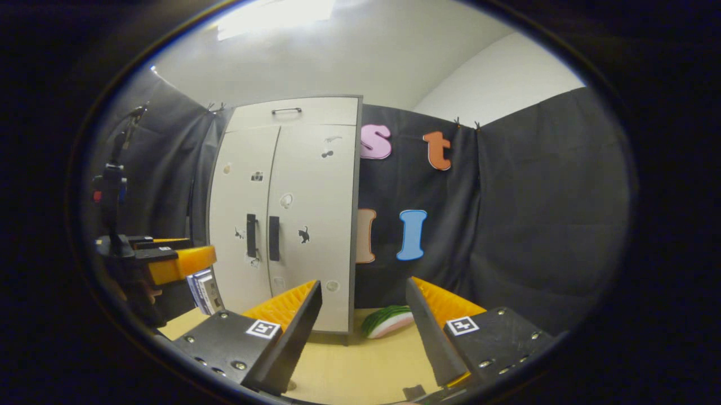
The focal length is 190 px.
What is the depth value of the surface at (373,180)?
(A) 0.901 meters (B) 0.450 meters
A
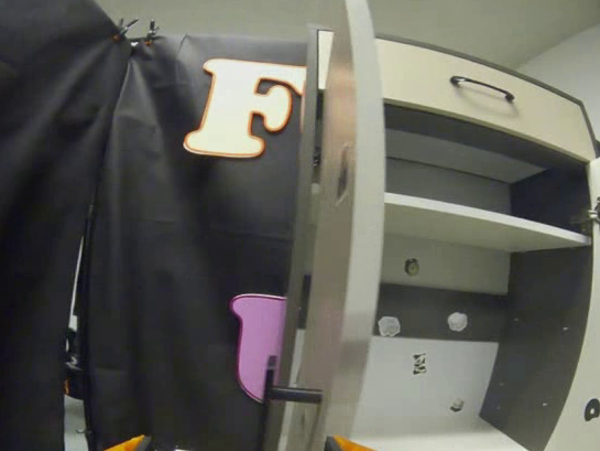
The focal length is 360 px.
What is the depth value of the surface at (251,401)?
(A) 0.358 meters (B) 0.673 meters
B
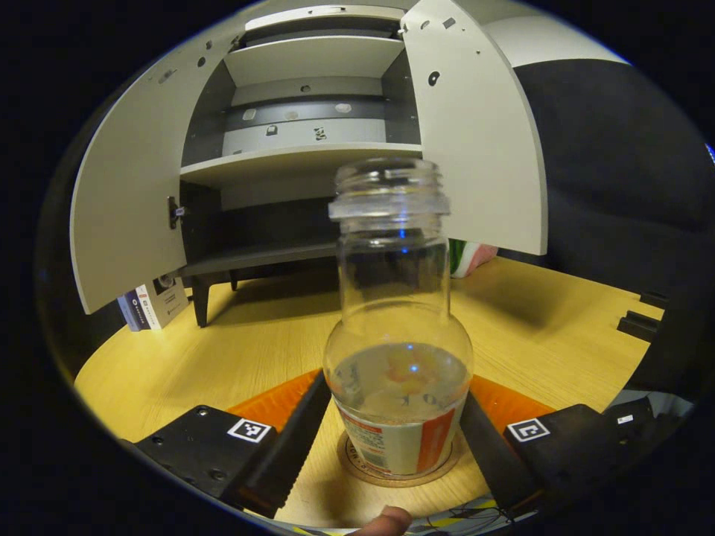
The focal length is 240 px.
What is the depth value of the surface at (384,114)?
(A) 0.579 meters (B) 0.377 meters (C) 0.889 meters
A
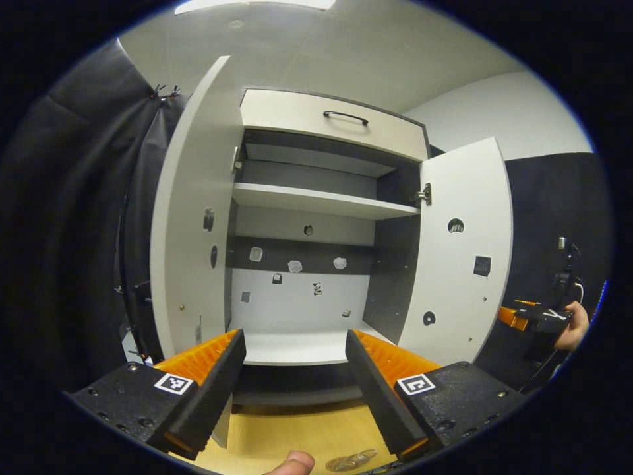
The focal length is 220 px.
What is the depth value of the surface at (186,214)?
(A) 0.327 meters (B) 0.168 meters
B
